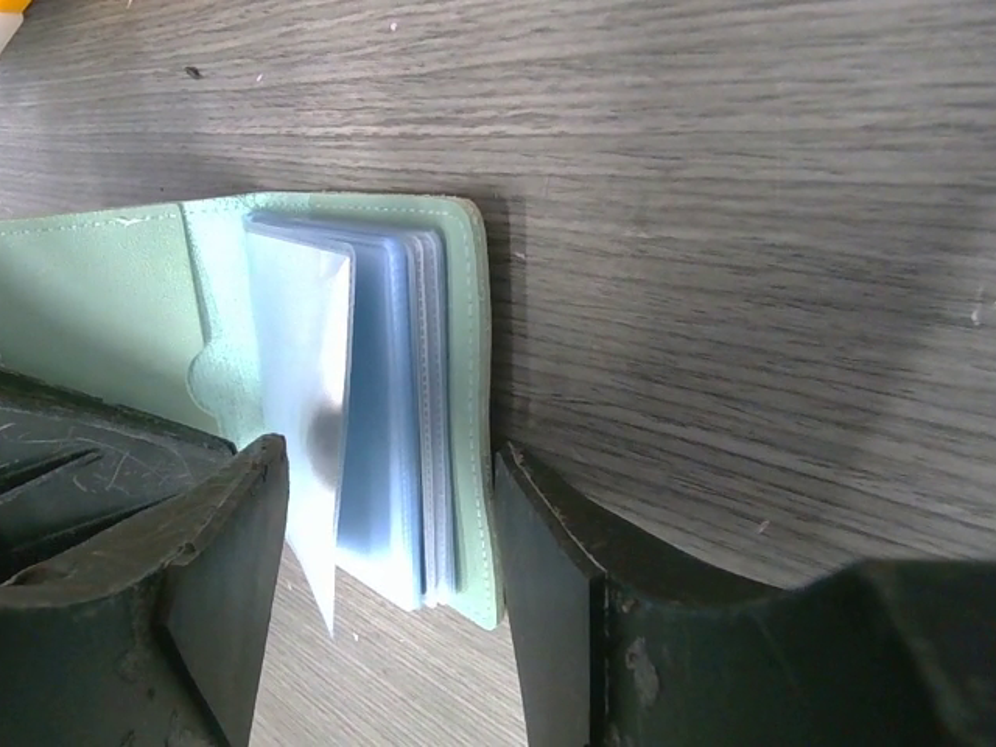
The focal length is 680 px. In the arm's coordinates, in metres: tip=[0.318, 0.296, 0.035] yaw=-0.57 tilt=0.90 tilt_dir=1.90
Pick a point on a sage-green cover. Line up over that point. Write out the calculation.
Sage-green cover: at (109, 291)
Where the gripper would land: (389, 451)
Offset right in the picture ≈ -0.082 m
Offset up in the picture ≈ 0.026 m
Picture right, in the arm's axes = (cos(yaw), sin(yaw)) = (cos(-0.57), sin(-0.57)) = (0.842, -0.540)
Picture up, in the arm's axes = (-sin(yaw), cos(yaw)) = (0.540, 0.842)
Move = offset right × picture right + offset up × picture up = -0.082 × (0.842, -0.540) + 0.026 × (0.540, 0.842) = (-0.055, 0.066) m
Goal = tip + move = (0.318, 0.296) + (-0.055, 0.066) = (0.263, 0.362) m
Length of the move = √((-0.055)² + 0.066²) = 0.086 m
Lined up before moving (within 0.02 m)? 0.086 ≥ 0.02, so no
